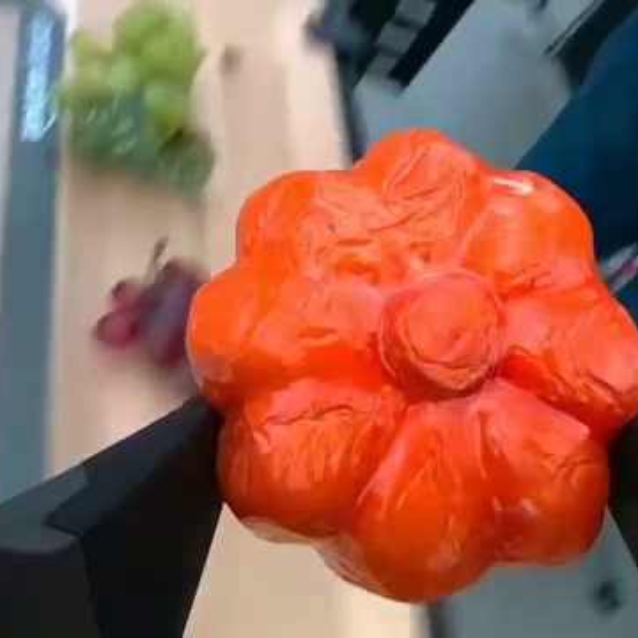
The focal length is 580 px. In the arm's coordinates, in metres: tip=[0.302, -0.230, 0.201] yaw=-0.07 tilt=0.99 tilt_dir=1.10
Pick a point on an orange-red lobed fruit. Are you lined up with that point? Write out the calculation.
Orange-red lobed fruit: pixel (417, 355)
Where the gripper would land if lowered vertically: (410, 424)
Gap right in the picture ≈ -0.018 m
Gap up in the picture ≈ -0.002 m
Picture right, in the arm's axes = (cos(yaw), sin(yaw)) = (cos(-0.07), sin(-0.07)) = (0.998, -0.070)
Picture up, in the arm's axes = (-sin(yaw), cos(yaw)) = (0.070, 0.998)
Move = gap right × picture right + gap up × picture up = -0.018 × (0.998, -0.070) + (-0.002) × (0.070, 0.998) = (-0.018, -0.001) m
Goal = tip + move = (0.302, -0.230) + (-0.018, -0.001) = (0.284, -0.231) m
Distance to move = √((-0.018)² + (-0.001)²) = 0.018 m
Lined up (within 0.02 m)? 0.018 < 0.02, so yes
